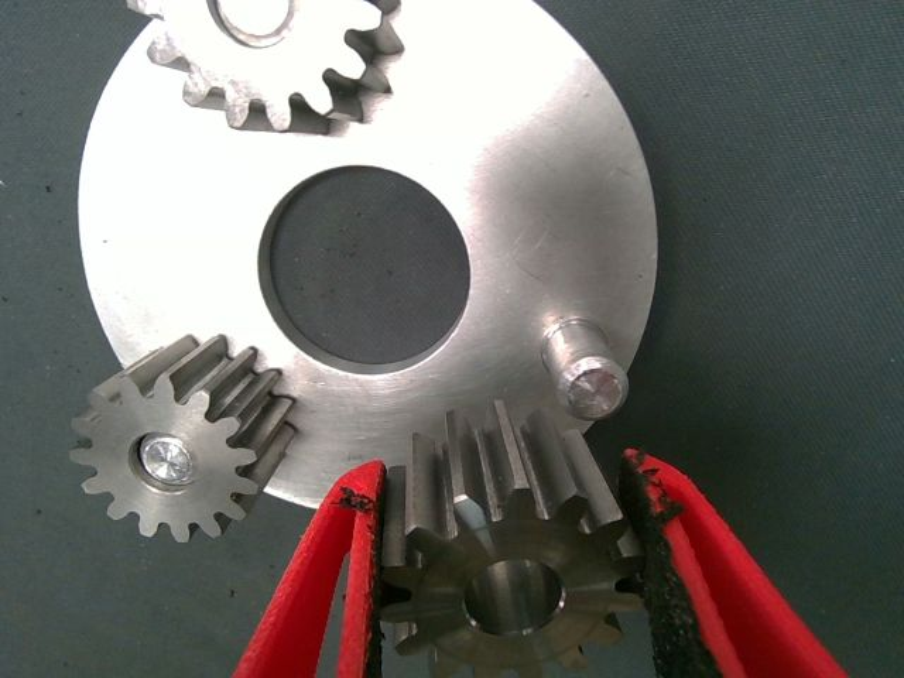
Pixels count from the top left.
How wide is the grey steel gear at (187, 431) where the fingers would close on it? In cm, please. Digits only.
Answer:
3.8
